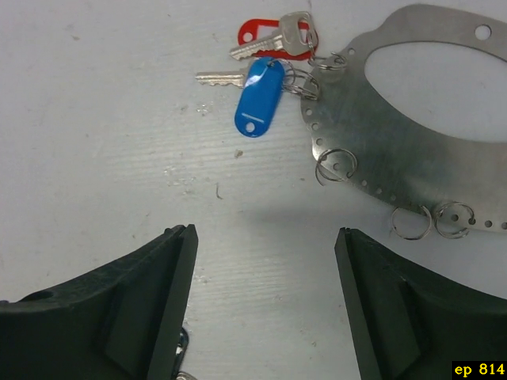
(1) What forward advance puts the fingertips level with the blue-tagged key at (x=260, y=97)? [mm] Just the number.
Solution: 96
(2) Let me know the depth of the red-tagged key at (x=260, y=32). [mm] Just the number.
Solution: 211
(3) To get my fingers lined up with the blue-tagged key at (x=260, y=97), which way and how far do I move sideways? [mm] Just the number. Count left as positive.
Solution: 4
